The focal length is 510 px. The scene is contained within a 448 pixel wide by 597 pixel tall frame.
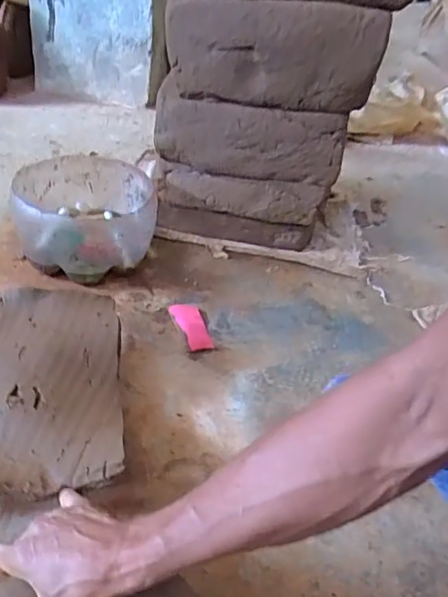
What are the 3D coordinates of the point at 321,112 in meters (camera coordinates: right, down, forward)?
(0.131, -0.259, 0.863)

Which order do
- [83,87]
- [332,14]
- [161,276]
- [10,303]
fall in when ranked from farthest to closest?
[83,87] > [161,276] > [332,14] > [10,303]

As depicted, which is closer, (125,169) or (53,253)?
(53,253)

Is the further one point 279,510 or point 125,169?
point 125,169

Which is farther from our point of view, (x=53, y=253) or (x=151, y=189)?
(x=151, y=189)

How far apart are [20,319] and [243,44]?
489 mm

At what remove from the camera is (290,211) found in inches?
37.78

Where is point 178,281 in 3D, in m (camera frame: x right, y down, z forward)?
(-0.082, -0.022, 0.887)

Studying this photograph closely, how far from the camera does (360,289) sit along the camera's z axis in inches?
37.62

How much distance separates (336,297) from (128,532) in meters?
0.65

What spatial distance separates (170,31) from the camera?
0.81 meters

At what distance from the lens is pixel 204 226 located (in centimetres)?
99.2

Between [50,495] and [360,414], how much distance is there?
294 millimetres

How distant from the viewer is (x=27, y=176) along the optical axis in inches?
34.44

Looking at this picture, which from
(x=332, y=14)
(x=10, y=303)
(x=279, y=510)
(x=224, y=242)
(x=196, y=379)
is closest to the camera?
(x=279, y=510)

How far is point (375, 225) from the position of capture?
1170mm

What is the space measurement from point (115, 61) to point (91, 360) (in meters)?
1.14

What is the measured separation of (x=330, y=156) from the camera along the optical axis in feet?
2.95

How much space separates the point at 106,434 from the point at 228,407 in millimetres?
206

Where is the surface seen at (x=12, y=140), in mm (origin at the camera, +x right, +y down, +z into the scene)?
(-534, -387, 1300)

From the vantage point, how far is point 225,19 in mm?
793

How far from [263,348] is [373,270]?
321 mm

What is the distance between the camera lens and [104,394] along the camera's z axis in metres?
0.59
